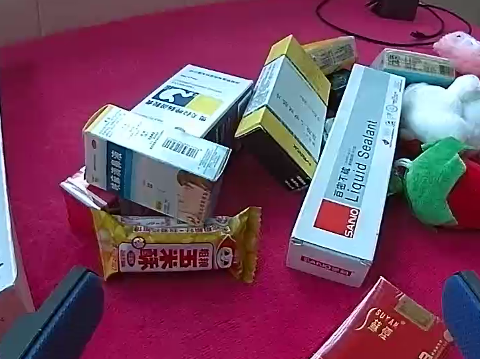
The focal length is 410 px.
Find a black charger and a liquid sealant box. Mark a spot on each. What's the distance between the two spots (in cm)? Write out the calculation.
Black charger: at (393, 1), depth ≈ 56.4 cm
Liquid sealant box: at (344, 174), depth ≈ 23.4 cm
Offset across the image ≈ 28.8 cm
Depth offset = 56.4 - 23.4 = 33.0 cm
Distance = sqrt(offset across the image^2 + depth offset^2) = sqrt(28.8^2 + 33.0^2) = 43.8 cm
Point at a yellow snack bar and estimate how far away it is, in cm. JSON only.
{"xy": [177, 254], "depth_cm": 19.3}
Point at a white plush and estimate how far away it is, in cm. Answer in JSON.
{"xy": [453, 114], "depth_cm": 27.4}
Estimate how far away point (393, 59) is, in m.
0.353
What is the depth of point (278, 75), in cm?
26.8
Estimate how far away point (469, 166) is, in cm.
23.5
